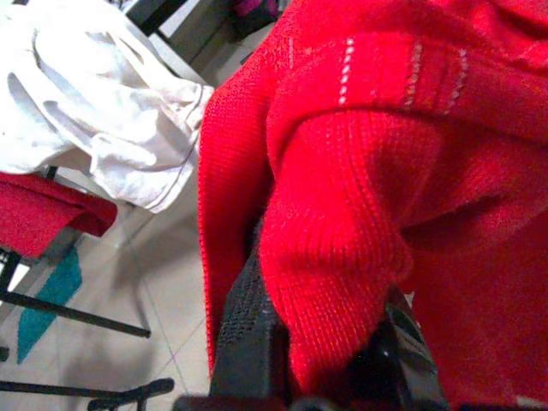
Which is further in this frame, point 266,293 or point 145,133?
point 145,133

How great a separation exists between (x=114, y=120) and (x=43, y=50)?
9.8 cm

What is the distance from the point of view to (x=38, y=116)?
333 mm

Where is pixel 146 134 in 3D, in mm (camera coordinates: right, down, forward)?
(-138, -80, 363)

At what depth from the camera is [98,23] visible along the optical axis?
12.65 inches

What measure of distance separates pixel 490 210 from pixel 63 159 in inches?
16.47

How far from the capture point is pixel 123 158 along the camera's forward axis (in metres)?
0.36

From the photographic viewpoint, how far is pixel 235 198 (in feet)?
0.26

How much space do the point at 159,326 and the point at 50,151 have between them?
0.89 meters

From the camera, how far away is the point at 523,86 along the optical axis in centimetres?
5.5

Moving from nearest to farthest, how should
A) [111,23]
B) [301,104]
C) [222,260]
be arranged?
1. [301,104]
2. [222,260]
3. [111,23]

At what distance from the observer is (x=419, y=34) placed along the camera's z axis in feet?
0.18

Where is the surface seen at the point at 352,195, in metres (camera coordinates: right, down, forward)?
(0.011, -0.002, 0.051)

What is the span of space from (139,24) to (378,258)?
38.0 cm

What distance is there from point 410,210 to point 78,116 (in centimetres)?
35.9

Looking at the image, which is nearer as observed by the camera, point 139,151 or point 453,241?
point 453,241

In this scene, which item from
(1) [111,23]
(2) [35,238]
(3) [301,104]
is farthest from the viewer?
(2) [35,238]

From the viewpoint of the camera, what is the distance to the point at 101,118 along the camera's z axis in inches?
13.56

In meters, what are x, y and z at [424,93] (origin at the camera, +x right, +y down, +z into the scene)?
(0.022, -0.017, 0.050)

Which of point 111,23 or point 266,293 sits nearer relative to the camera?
point 266,293

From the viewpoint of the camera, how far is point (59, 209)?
19.06 inches

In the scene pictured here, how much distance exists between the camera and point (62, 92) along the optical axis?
0.33 meters

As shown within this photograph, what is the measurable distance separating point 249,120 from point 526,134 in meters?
0.05
